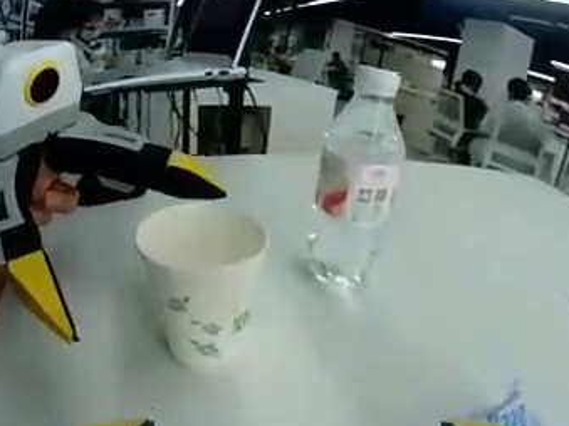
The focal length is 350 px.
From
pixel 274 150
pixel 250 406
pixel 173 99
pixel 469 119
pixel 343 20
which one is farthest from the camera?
pixel 343 20

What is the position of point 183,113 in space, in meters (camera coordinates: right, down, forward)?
(-0.440, -0.451, 1.496)

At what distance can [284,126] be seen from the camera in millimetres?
2007

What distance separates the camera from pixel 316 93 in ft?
6.421

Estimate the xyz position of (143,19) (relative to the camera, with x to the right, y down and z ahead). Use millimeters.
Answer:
(-1835, -2639, 3972)

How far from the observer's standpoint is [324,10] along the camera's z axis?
4926 mm

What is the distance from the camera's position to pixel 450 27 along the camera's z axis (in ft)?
14.242

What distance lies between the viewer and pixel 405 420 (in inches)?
7.10

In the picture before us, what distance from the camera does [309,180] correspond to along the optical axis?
20.85 inches

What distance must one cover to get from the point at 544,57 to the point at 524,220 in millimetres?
5029

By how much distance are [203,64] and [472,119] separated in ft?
10.346

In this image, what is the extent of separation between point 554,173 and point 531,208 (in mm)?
2663

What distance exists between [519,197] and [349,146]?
1.996 ft

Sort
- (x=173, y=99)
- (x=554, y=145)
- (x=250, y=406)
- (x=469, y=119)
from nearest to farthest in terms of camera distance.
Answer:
(x=250, y=406), (x=173, y=99), (x=554, y=145), (x=469, y=119)

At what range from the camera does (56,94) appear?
0.581 ft

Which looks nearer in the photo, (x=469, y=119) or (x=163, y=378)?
(x=163, y=378)

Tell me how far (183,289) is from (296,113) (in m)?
1.920

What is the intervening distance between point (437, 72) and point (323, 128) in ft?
11.811

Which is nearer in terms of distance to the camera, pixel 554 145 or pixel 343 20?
pixel 554 145

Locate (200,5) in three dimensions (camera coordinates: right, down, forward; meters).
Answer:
(-0.203, -0.517, 0.754)

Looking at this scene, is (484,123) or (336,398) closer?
(336,398)

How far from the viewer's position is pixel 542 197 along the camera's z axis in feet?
2.308

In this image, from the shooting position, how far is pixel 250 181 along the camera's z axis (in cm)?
49.8
